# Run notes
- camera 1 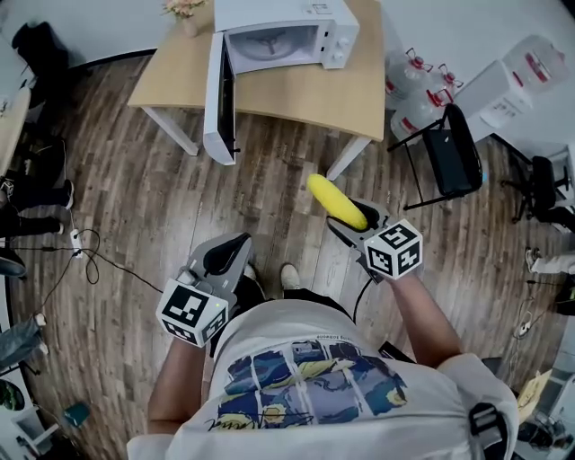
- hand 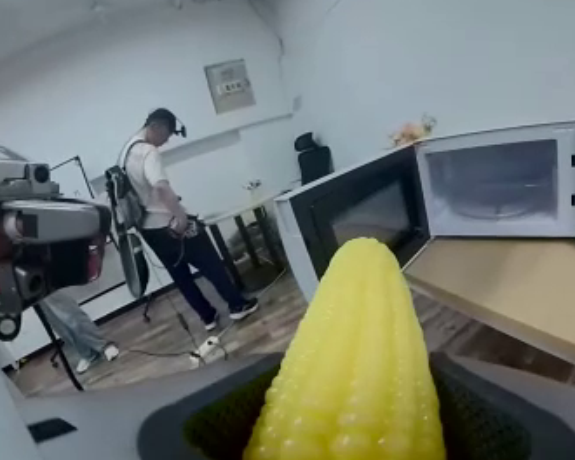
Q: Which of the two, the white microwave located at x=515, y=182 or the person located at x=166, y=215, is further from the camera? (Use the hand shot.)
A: the person
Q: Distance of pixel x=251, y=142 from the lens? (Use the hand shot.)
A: 2.96 m
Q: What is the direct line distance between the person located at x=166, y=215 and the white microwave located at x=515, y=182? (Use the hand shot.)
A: 1.70 m
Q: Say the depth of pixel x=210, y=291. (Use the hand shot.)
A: 2.53 m
